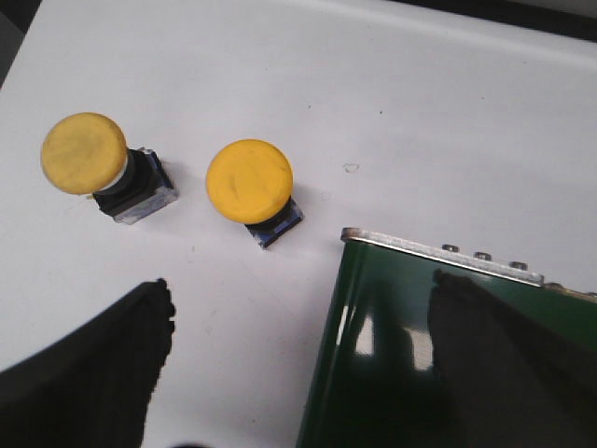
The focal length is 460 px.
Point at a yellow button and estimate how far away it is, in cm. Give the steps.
Location: (249, 173)
Opposite edges: (206, 182), (292, 182)
Span in the image = 292 - 206 = 86 px
Actual span: about 3.7 cm
Depth = focal length * actual span / span in the image = 460 * 3.7 / 86 = 19.8 cm
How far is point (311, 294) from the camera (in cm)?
25.3
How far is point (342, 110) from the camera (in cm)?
28.4
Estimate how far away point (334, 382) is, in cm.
18.2
